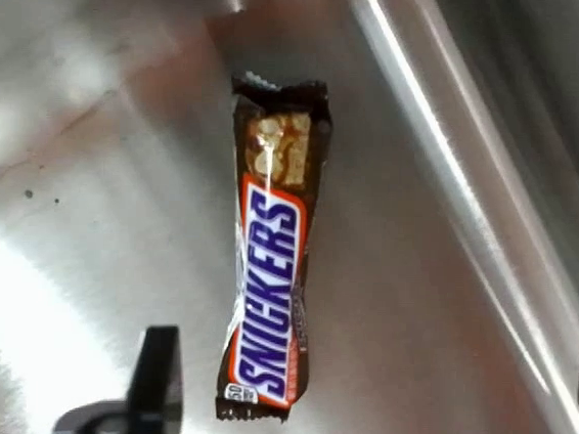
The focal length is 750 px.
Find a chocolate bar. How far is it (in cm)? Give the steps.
Pixel: (272, 264)
Endpoints: (266, 417), (282, 85)
Size in pixels = √((282 − 266)² + (417 − 85)²) = 332 px
Actual size ≈ 11.9 cm
Depth = focal length × actual size ÷ size in pixels = 750 × 11.9 ÷ 332 = 26.9 cm
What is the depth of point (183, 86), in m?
0.265
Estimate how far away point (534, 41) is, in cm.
20.3
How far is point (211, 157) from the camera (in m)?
0.272
